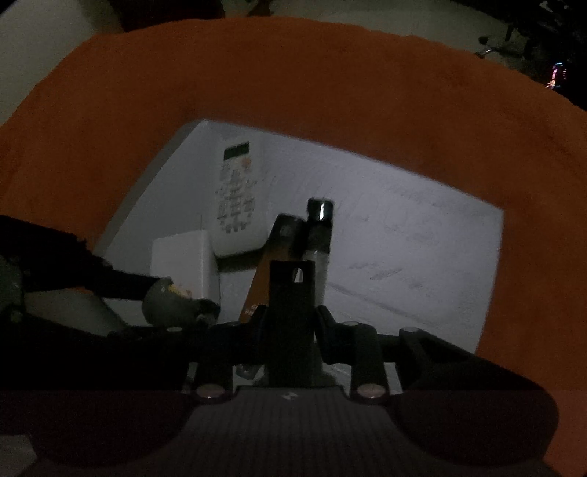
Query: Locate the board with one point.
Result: (421, 238)
